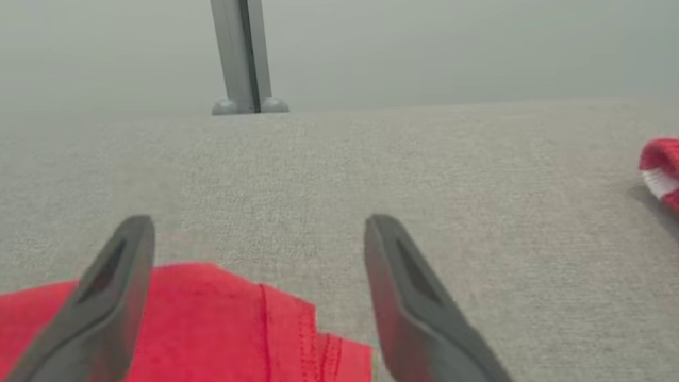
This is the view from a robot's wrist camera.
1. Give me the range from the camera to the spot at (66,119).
around 30.1 inches
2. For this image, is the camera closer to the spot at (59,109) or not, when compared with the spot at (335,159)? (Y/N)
N
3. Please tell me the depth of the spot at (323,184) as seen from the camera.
around 12.4 inches
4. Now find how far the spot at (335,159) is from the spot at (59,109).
around 23.8 inches
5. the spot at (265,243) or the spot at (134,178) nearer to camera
the spot at (265,243)
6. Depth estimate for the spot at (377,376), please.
around 7.9 inches
